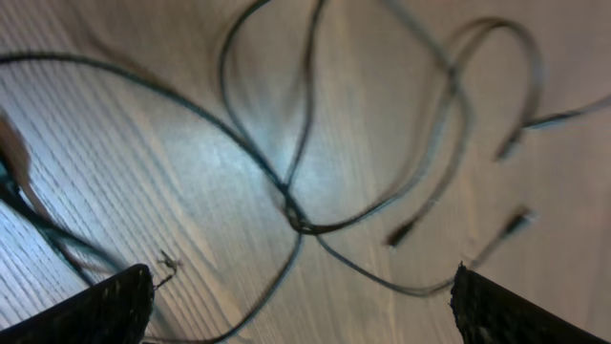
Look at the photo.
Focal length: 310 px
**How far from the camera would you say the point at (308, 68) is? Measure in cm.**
Roughly 24.5 centimeters.

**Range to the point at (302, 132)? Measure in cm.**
Roughly 26.0 centimeters.

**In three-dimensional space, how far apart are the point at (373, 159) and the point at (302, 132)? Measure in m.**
Roughly 0.077 meters.

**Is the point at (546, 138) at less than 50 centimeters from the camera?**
Yes.

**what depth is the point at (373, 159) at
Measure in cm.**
Roughly 29.2 centimeters.

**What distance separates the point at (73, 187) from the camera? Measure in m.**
Roughly 0.216 meters.

